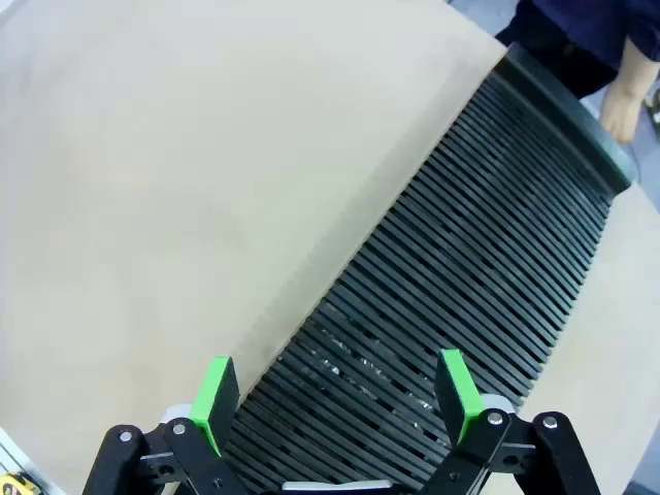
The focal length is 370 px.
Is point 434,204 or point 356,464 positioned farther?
point 434,204

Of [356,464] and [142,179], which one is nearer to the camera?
[356,464]

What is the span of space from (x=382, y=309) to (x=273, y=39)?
24.4cm

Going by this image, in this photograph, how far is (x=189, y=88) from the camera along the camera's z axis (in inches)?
10.51

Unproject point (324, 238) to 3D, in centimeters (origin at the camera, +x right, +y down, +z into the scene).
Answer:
(-0.5, -1.2, 26.5)

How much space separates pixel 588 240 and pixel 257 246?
11.12 inches

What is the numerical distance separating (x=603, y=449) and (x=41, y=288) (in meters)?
0.54

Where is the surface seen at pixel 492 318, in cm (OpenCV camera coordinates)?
(11.9, 4.6, 25.4)

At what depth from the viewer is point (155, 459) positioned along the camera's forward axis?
0.09 m

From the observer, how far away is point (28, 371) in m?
0.21

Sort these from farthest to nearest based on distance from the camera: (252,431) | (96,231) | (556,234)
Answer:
1. (556,234)
2. (96,231)
3. (252,431)

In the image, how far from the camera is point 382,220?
0.823 feet

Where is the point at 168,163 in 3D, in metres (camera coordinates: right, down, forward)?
(-0.122, -0.070, 0.256)

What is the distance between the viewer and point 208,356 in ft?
0.79

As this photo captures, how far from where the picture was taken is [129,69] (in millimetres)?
261

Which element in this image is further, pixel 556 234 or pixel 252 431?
pixel 556 234

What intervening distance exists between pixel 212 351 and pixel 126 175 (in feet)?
0.48

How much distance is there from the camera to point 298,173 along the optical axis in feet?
0.88

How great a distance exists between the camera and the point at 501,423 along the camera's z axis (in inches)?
3.74

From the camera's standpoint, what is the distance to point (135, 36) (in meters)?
0.27

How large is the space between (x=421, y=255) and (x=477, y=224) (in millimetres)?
53

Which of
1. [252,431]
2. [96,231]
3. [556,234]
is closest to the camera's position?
[252,431]

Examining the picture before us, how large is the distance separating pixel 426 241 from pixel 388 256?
0.101 feet
